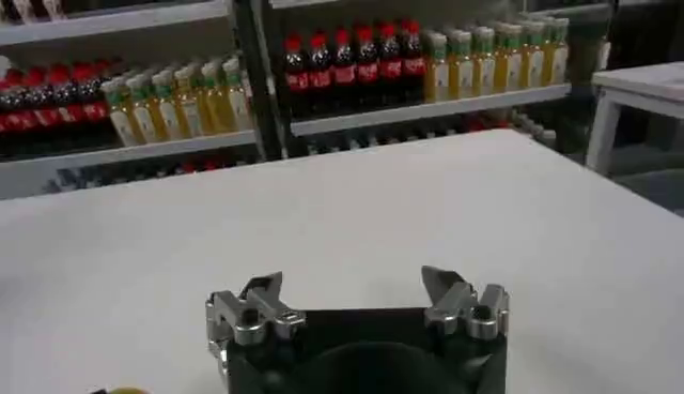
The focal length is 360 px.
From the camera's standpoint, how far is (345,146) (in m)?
1.303

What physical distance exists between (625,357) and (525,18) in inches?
47.79

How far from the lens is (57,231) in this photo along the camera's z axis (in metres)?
0.492

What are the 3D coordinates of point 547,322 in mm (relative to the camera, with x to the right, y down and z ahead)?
(152, 89, 265)

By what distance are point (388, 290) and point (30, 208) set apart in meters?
0.621

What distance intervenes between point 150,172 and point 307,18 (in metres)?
0.803

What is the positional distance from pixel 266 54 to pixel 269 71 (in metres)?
0.045

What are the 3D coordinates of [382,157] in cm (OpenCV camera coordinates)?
(6.0, -7.7, 59.5)

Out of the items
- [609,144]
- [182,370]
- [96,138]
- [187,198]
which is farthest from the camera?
[96,138]

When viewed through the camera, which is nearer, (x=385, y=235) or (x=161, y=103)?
(x=385, y=235)

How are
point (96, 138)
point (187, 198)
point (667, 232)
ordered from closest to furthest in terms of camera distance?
point (667, 232)
point (187, 198)
point (96, 138)

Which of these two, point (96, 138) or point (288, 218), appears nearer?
point (288, 218)

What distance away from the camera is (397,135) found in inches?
52.41

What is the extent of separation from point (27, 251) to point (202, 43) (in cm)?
104.5

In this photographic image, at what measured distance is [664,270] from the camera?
29.9cm

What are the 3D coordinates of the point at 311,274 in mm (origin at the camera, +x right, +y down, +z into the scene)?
(-34, 69, 347)

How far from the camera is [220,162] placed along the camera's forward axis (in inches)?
49.31

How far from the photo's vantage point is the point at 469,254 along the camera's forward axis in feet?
1.138

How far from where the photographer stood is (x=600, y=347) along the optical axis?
241 millimetres

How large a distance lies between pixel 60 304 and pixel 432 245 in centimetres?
37.7

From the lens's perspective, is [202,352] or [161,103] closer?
[202,352]

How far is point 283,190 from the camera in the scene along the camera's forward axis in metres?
0.531

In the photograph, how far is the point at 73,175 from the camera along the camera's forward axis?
1.344 m
